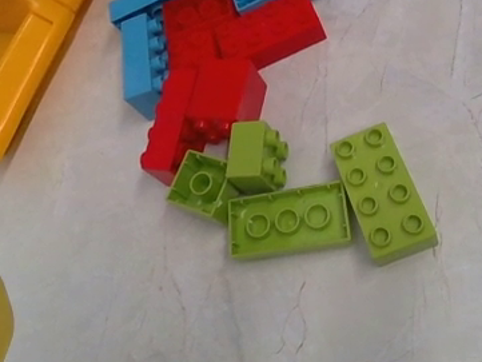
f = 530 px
> After swapping the positions of the lime brick at [386, 202] and the red lego at [277, 30] in an editor, which side of the lime brick at [386, 202] is the red lego at [277, 30] on, left or right?
right
> Approaching the lime brick at [386, 202] to sweep it apart from the red lego at [277, 30]: come at it from the right or left, in camera terms?
left
